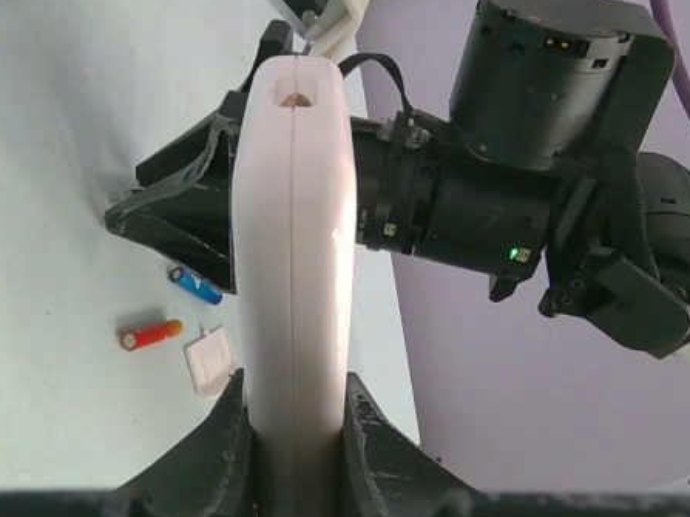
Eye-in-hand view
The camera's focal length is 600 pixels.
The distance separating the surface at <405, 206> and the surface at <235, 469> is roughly 190 mm.
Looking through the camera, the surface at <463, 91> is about 234 mm away.
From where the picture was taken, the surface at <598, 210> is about 250 mm away.
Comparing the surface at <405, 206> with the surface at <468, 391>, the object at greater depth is the surface at <468, 391>.
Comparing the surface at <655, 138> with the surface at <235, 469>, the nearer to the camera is the surface at <235, 469>.
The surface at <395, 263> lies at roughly 906 mm from the camera.
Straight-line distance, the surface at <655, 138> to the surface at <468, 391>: 410 mm.
